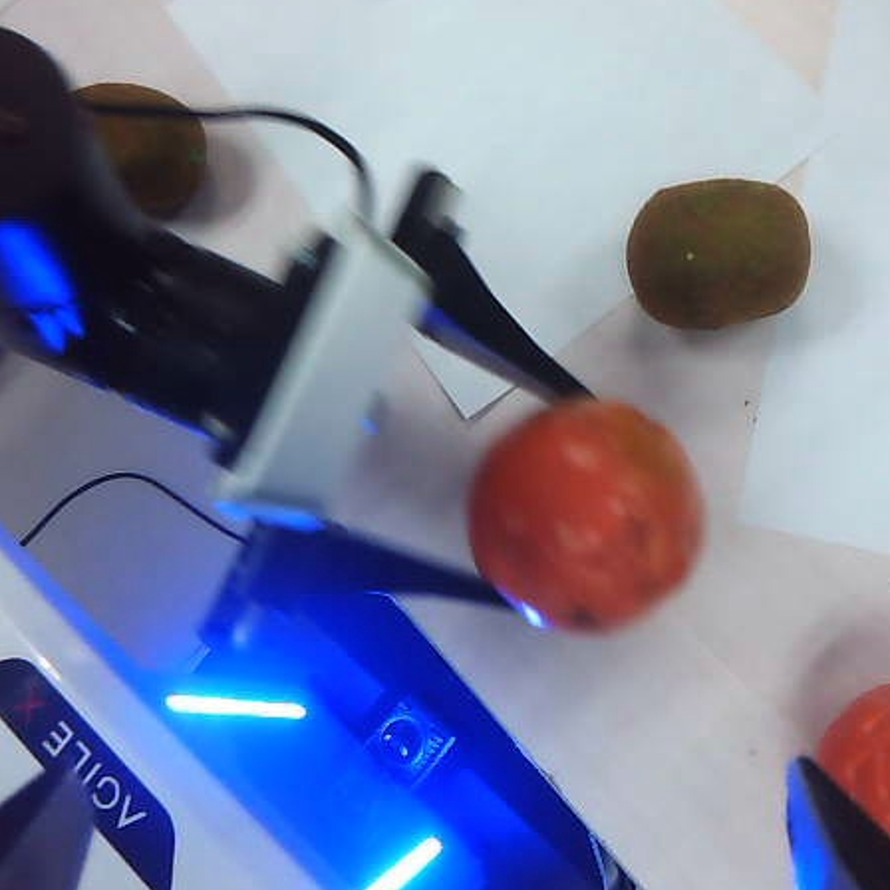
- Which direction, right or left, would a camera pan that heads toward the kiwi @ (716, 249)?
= right
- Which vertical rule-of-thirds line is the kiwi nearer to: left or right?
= right
